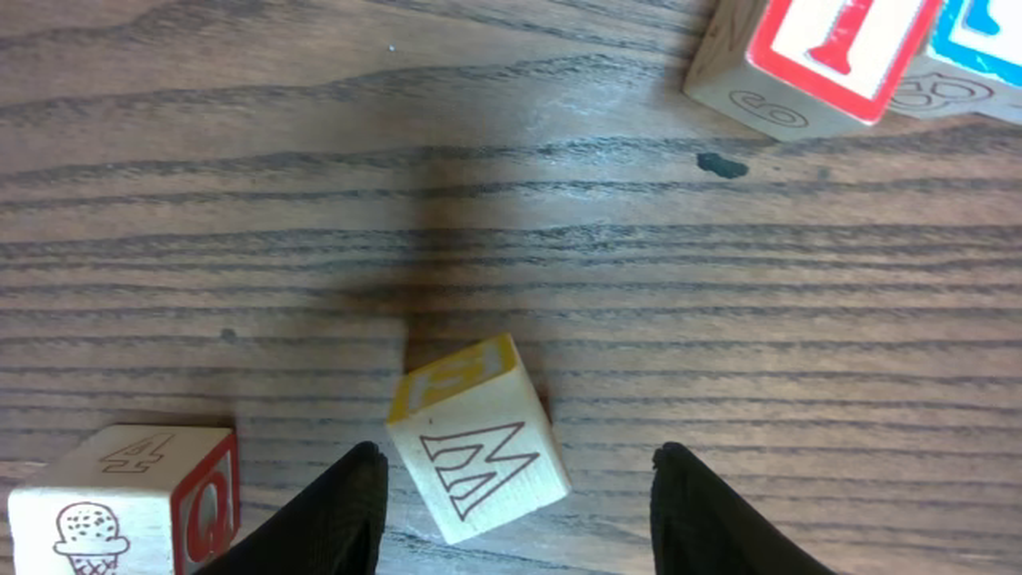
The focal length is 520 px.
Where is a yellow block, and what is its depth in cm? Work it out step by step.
Position in the image: (487, 360)
Opposite edges: (393, 402), (512, 348)
Size in the image = sqrt((512 - 393)^2 + (402 - 348)^2) = 131 px
Real size ≈ 2.9 cm
Depth = focal length * real size / size in the image = 520 * 2.9 / 131 = 11.5 cm
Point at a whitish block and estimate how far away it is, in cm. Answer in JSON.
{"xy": [467, 424], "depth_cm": 10.3}
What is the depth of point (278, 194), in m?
0.122
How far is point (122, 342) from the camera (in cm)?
12.5
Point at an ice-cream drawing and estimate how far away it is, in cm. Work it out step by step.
Position in the image: (90, 543)
Opposite edges: (61, 538), (123, 538)
Size in the image = 123 - 61 = 62 px
Real size ≈ 1.2 cm
Depth = focal length * real size / size in the image = 520 * 1.2 / 62 = 10.1 cm
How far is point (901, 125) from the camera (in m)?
0.129
